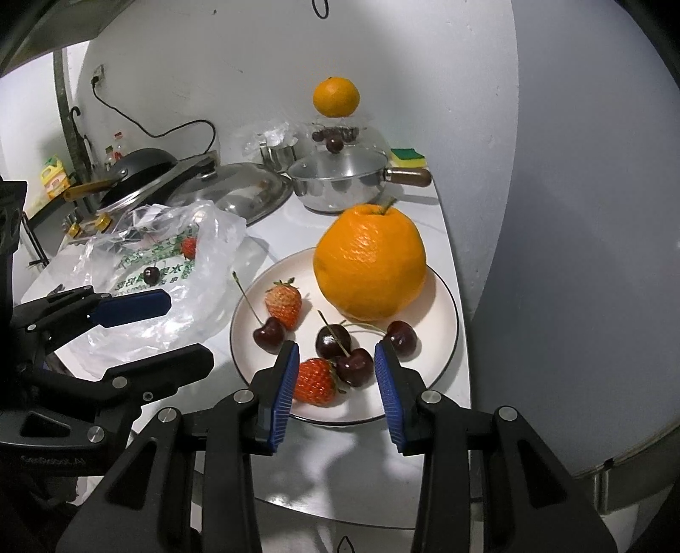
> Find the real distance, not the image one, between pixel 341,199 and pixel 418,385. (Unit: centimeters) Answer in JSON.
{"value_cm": 32.2}
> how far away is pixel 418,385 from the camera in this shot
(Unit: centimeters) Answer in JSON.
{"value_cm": 9.0}
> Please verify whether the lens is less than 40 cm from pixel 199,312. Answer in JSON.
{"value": true}
